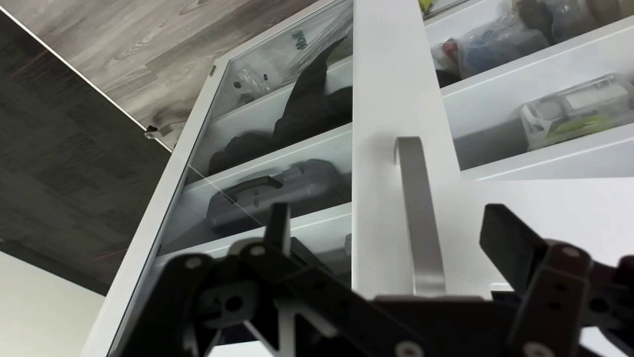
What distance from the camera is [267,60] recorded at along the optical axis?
1.28 meters

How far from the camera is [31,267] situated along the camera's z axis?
8.917 ft

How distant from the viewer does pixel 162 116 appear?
172.0 cm

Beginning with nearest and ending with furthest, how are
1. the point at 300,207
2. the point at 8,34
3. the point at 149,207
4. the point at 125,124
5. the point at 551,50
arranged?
1. the point at 551,50
2. the point at 300,207
3. the point at 149,207
4. the point at 8,34
5. the point at 125,124

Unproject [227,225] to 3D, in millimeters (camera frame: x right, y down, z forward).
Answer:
(-207, 106, 823)

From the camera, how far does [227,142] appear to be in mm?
1103

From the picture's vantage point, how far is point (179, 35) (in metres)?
1.43

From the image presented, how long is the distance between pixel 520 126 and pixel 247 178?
57.7 centimetres

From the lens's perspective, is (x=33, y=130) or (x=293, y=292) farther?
(x=33, y=130)

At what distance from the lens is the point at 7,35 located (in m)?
1.48

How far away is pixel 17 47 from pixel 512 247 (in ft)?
6.60

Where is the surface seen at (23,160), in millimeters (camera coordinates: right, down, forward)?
(-1679, -106, 2065)

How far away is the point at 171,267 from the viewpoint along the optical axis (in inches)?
4.14

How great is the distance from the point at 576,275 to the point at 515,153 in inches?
25.93

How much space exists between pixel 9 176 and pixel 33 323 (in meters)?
1.11

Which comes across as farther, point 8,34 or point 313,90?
point 8,34

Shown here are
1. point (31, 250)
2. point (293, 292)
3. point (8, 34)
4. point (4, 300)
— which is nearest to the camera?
point (293, 292)

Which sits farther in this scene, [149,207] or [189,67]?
[189,67]

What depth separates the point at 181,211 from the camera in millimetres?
882

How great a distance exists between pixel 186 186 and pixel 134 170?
1352mm

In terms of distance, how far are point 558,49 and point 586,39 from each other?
0.04m

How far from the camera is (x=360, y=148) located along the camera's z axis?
0.26 m

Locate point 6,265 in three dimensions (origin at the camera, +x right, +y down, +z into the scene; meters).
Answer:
(-2.231, 0.618, 2.600)
